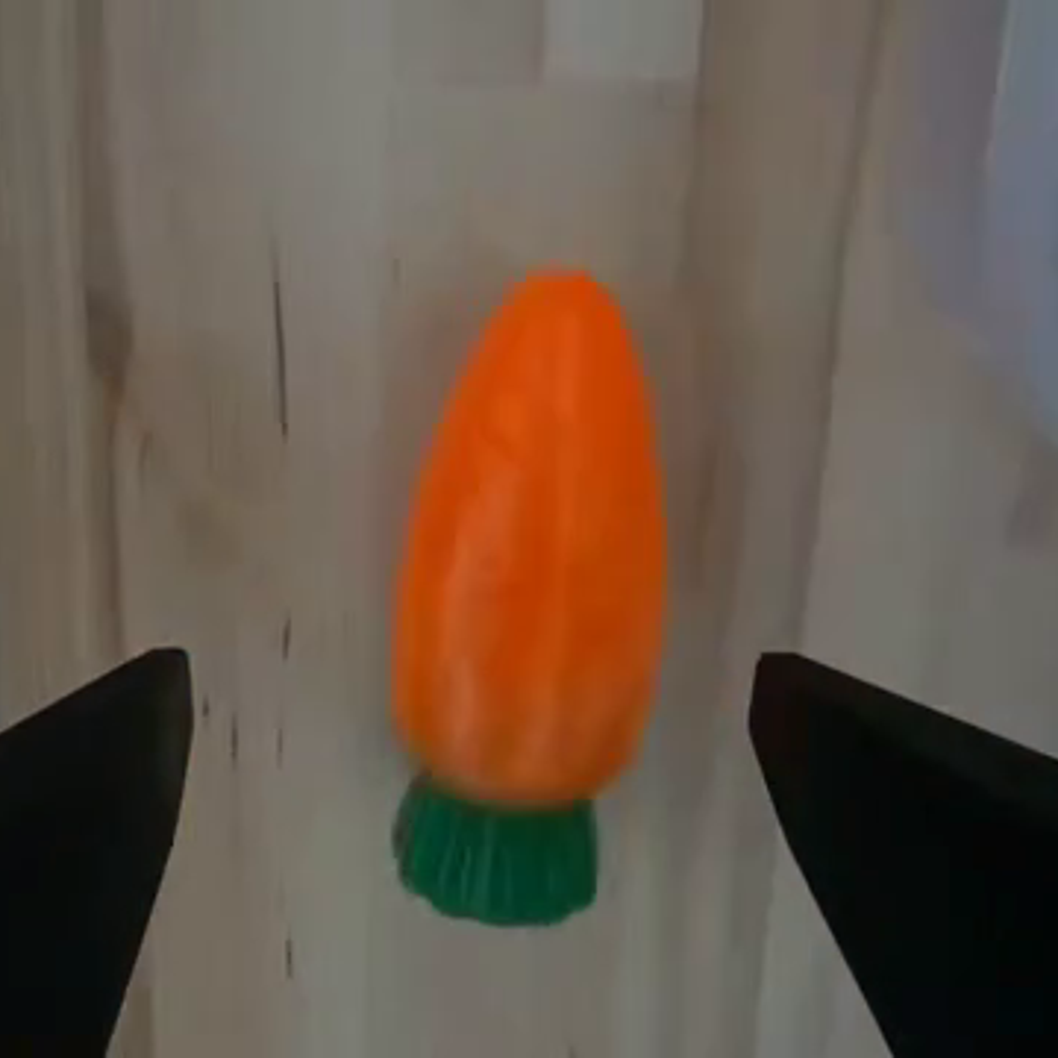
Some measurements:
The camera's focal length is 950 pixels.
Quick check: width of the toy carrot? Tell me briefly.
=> Around 1.4in across.
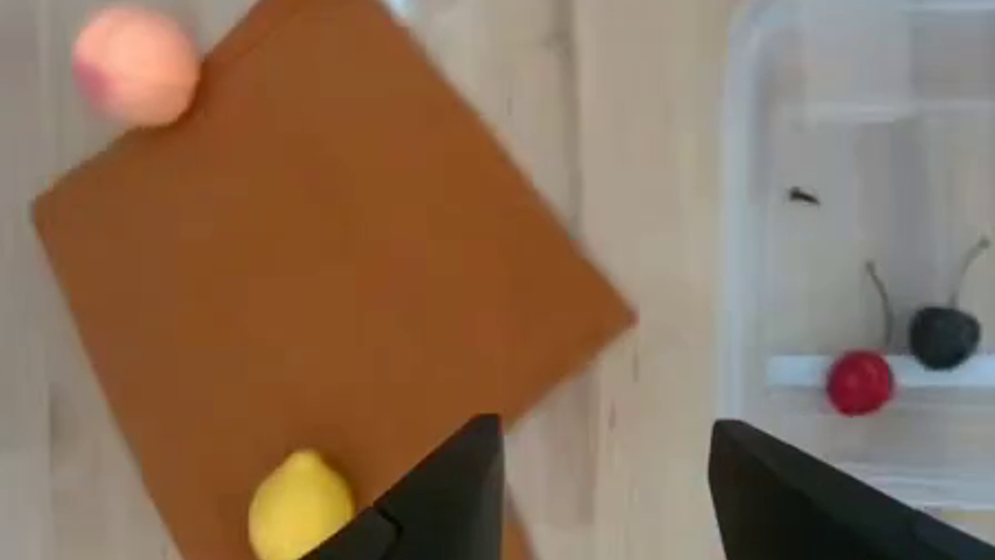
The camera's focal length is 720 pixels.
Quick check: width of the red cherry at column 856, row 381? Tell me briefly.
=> Around 0.9in across.
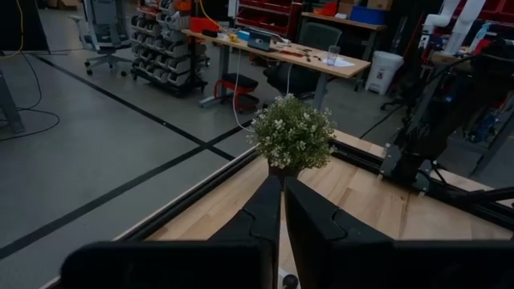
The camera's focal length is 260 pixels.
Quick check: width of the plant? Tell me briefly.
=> Around 7.0in across.
